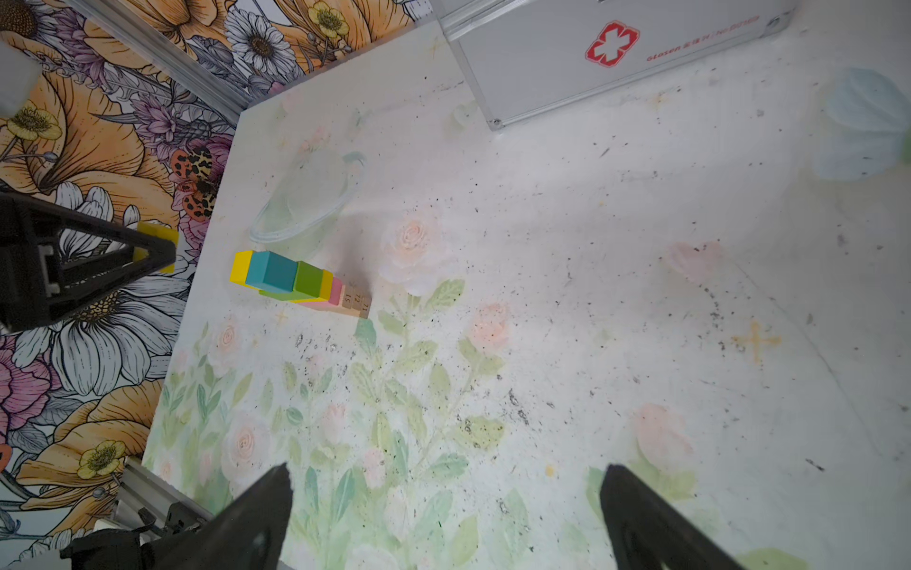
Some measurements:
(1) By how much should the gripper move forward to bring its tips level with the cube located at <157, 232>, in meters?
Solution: about 0.173m
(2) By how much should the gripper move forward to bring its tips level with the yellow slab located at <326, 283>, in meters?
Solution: about 0.258m
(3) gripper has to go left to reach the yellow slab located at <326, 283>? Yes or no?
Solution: yes
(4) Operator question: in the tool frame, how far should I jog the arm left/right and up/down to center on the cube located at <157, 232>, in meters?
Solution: 0.211m to the left / 0.025m up
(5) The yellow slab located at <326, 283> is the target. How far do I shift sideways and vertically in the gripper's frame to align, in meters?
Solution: 0.128m to the left / 0.053m down
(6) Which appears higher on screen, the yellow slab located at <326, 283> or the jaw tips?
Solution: the yellow slab located at <326, 283>
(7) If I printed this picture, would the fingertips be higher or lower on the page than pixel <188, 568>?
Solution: higher
